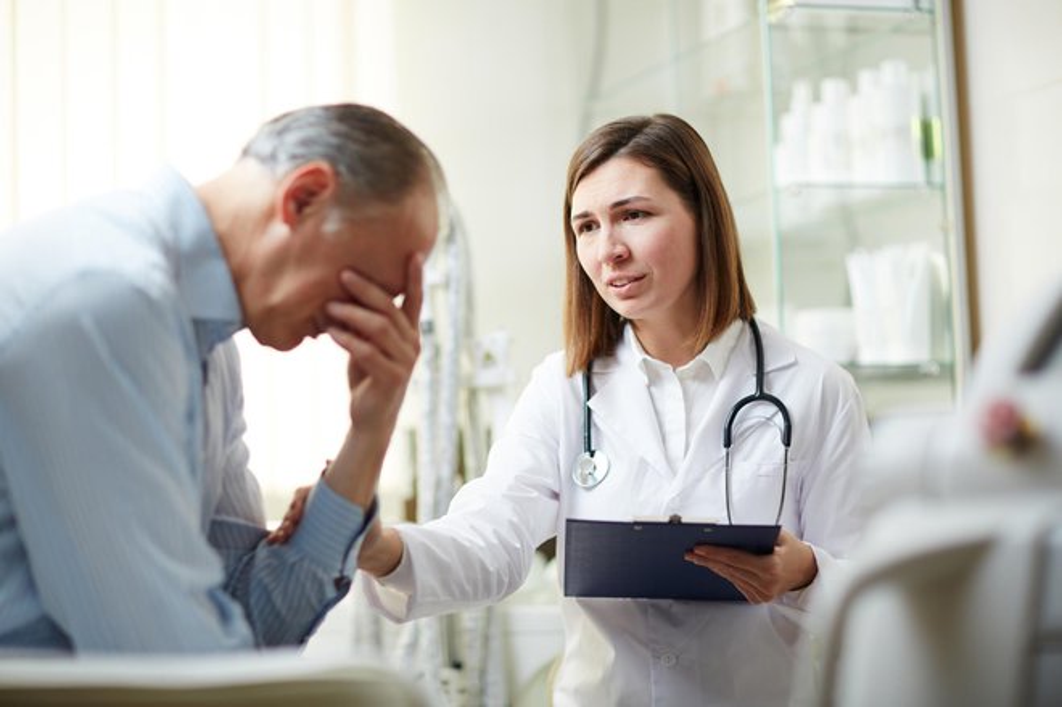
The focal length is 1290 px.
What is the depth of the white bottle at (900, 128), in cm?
307.4
